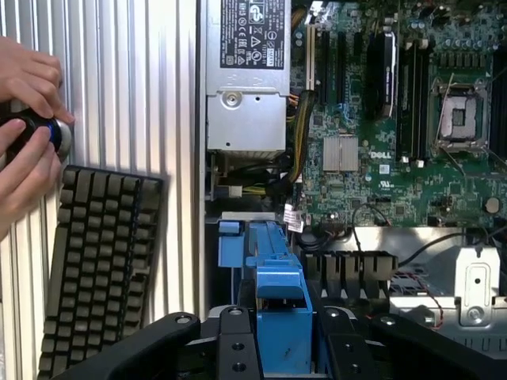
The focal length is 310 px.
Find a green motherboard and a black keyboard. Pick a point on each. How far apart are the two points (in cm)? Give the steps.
Green motherboard: at (416, 157), depth ≈ 39.0 cm
Black keyboard: at (108, 214), depth ≈ 38.9 cm
Difference across the image ≈ 39.4 cm
Depth difference = 39.0 − 38.9 = 0.1 cm
Straight-line distance = √(difference across the image² + depth difference²) = √(39.4² + 0.1²) = 39.4 cm
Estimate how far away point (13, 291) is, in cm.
42.5
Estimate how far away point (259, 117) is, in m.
0.250
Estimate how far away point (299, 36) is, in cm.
38.5
